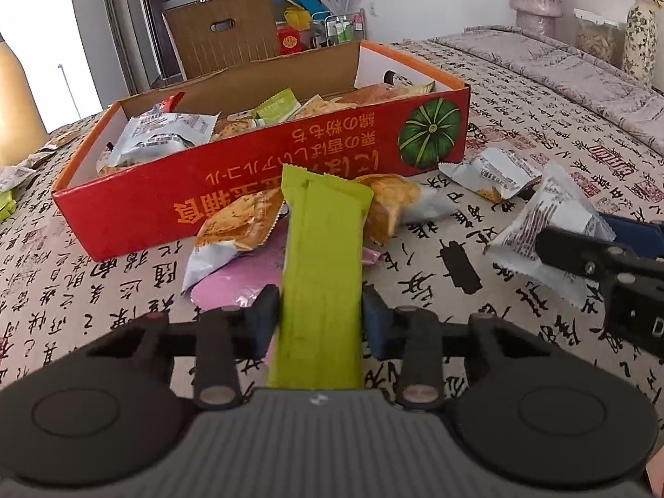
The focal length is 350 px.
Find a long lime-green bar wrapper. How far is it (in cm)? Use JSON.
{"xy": [317, 351], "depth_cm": 12.4}
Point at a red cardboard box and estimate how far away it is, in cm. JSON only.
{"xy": [157, 202], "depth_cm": 21.8}
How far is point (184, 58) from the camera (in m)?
1.03
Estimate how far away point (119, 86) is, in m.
2.73
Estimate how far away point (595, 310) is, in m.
0.15
